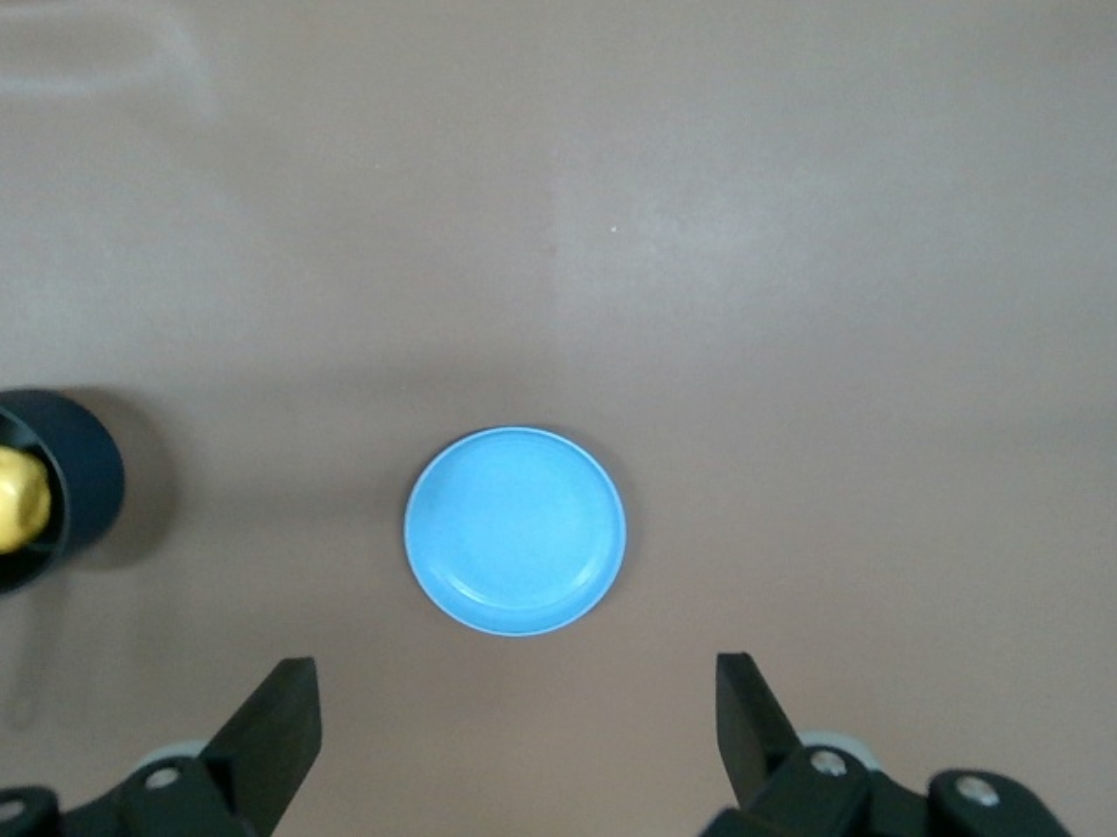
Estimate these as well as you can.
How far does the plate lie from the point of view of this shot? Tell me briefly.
Around 63.2 centimetres.

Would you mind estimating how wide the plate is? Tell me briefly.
The plate: about 20.2 centimetres.

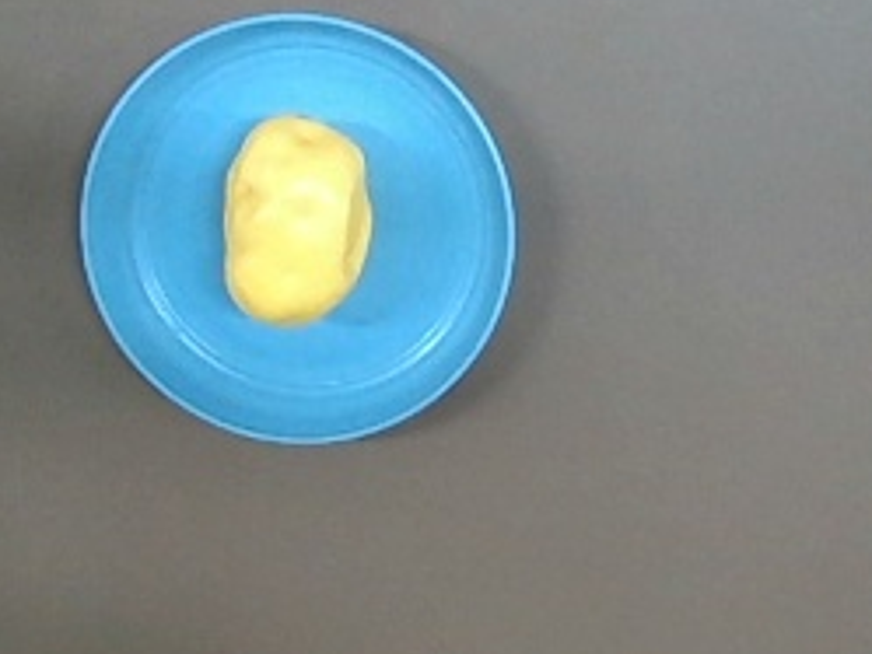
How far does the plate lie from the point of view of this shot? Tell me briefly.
Around 64.4 centimetres.

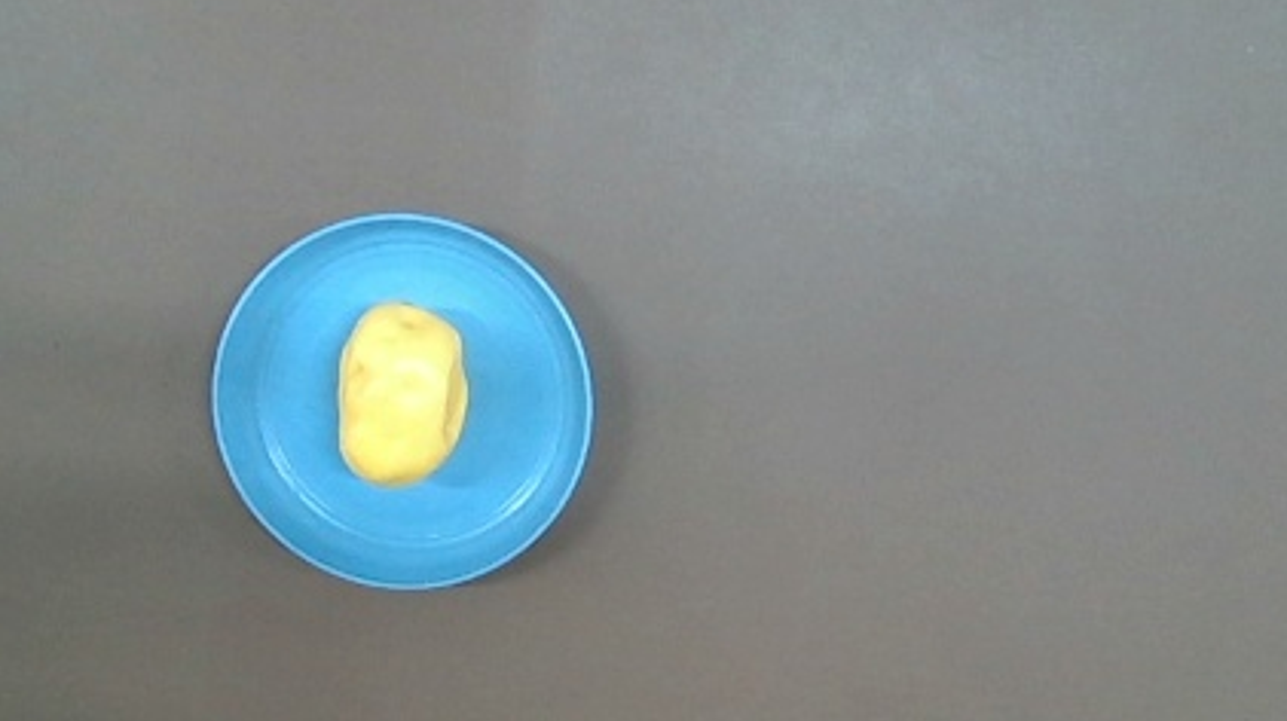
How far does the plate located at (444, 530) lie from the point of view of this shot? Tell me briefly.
Around 64.4 centimetres.

